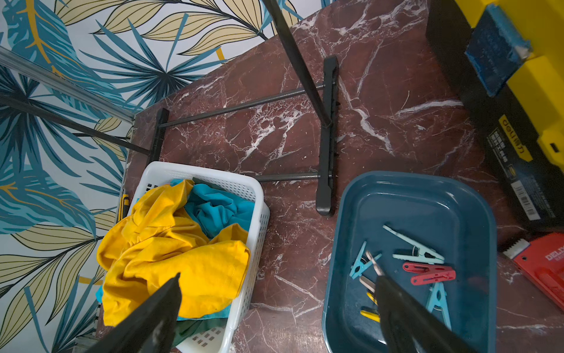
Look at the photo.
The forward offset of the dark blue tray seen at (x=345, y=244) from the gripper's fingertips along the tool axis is 17.4 centimeters.
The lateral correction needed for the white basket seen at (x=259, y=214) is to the left.
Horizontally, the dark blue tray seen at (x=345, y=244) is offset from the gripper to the right.
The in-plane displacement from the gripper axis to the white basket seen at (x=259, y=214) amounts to 3.0 centimeters left and 10.1 centimeters down.
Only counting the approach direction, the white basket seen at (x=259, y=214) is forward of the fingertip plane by 18.6 centimeters.
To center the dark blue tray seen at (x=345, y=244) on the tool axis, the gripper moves 10.7 centimeters right and 14.7 centimeters down.
